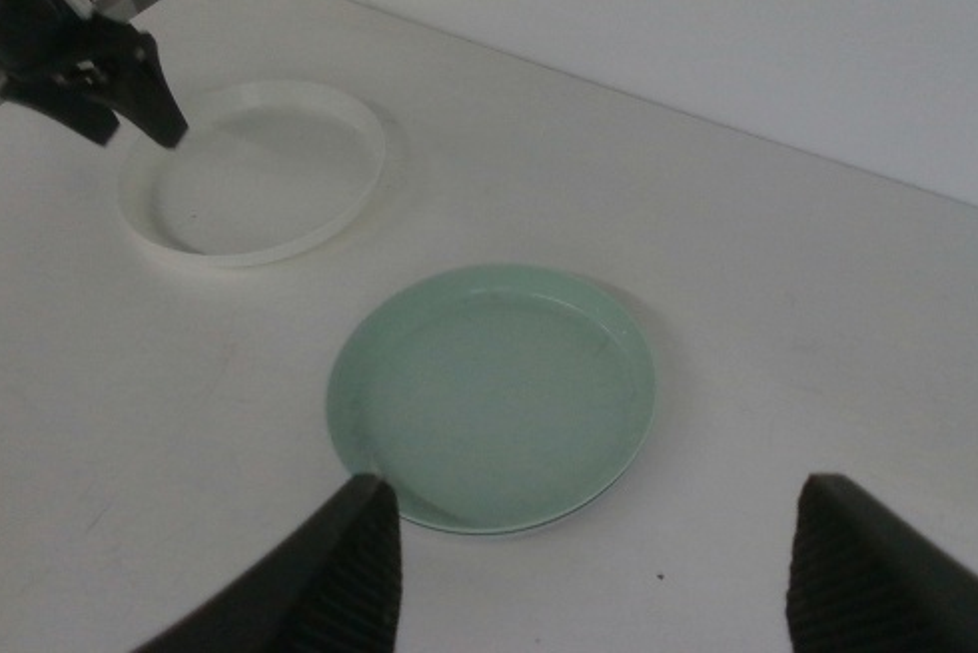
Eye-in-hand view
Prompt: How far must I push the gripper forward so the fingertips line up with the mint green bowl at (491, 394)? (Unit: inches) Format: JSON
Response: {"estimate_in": 14.5}

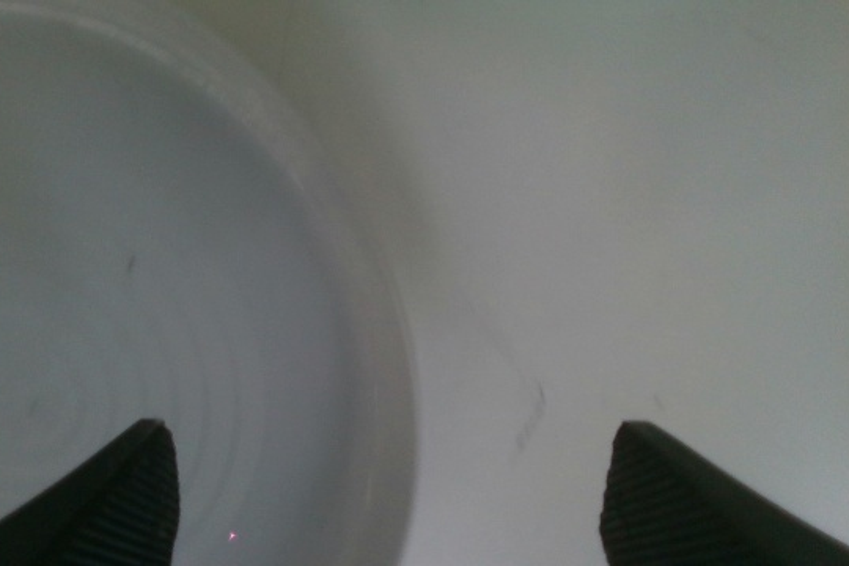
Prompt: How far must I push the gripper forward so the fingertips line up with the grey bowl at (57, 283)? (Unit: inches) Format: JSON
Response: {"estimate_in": 1.9}

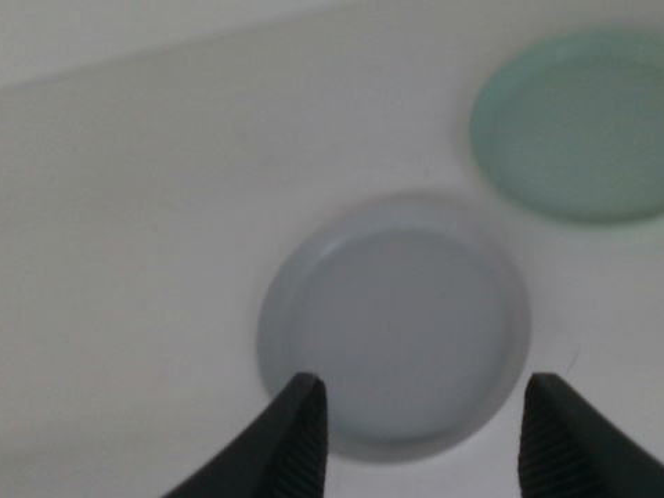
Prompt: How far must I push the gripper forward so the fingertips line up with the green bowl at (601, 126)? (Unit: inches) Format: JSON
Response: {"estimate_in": 14.1}

